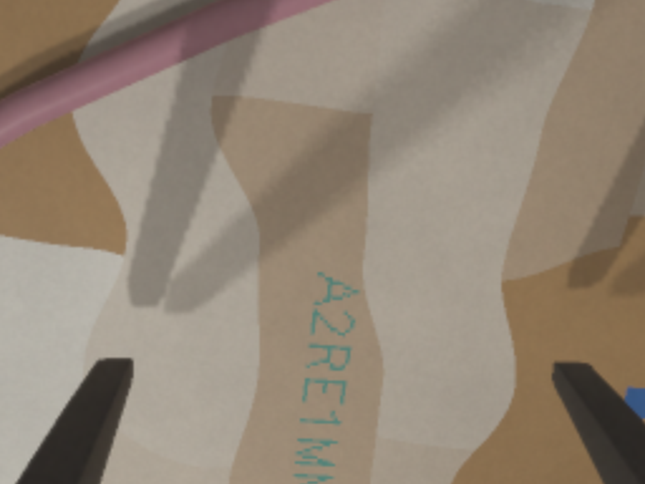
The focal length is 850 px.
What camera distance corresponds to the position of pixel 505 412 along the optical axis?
165 millimetres

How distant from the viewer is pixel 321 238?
0.150m

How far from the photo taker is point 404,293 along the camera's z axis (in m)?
0.155

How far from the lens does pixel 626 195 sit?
151 millimetres

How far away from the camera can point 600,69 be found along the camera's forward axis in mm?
142

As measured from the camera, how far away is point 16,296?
0.149 meters

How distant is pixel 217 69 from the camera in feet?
0.451
